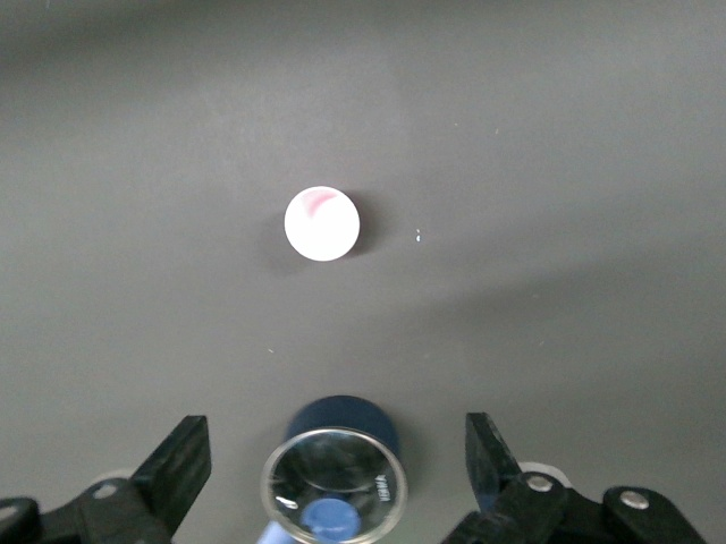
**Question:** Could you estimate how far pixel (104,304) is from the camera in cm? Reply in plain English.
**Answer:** Somewhere near 56.3 centimeters.

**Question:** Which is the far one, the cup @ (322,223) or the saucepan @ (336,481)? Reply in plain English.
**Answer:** The saucepan sits farther back.

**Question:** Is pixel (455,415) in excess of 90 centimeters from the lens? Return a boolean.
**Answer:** false

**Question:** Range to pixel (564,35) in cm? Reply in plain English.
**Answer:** Roughly 47.1 centimeters from the viewpoint.

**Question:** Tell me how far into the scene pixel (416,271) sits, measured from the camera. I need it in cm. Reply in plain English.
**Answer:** It's about 54.1 centimeters away.

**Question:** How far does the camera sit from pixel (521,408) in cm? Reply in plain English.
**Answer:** Approximately 58.3 centimeters.

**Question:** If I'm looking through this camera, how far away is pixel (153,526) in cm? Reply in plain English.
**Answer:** 8.6 centimeters, roughly.

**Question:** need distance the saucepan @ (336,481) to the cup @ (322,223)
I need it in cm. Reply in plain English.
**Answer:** My estimate is 33.5 centimeters.

